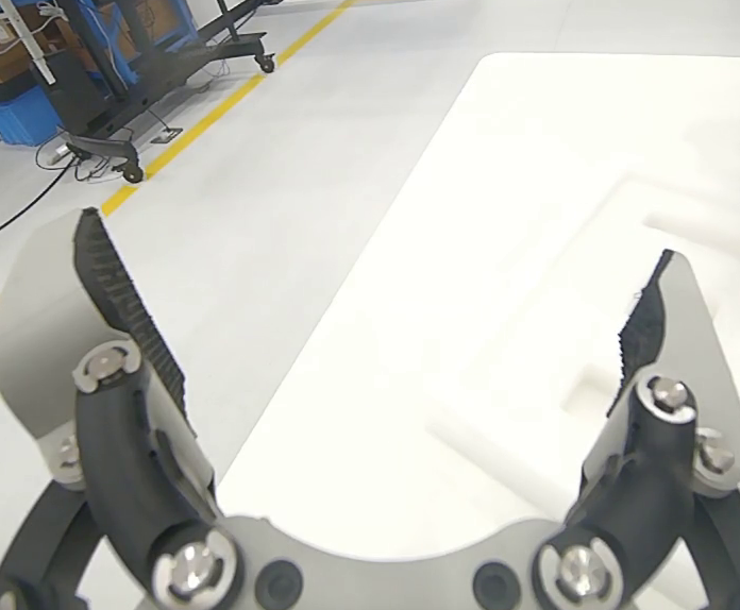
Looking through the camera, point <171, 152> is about 2053 millimeters away.
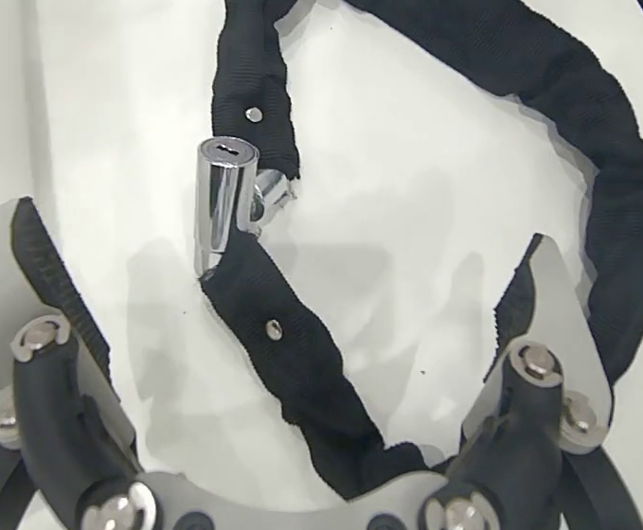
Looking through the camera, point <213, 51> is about 183 millimeters away.
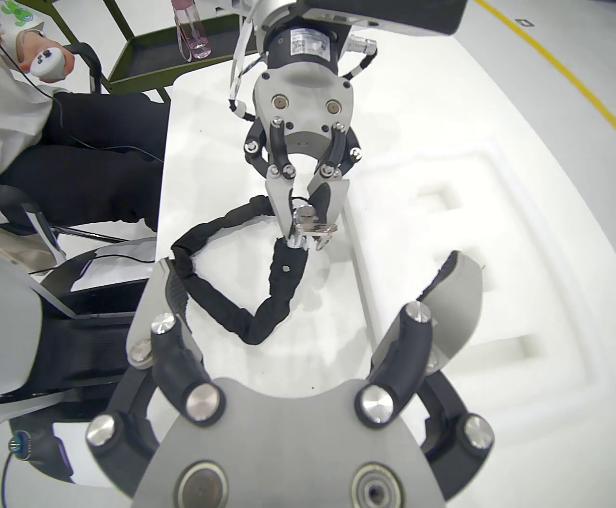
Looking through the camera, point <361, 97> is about 389 millimeters away.
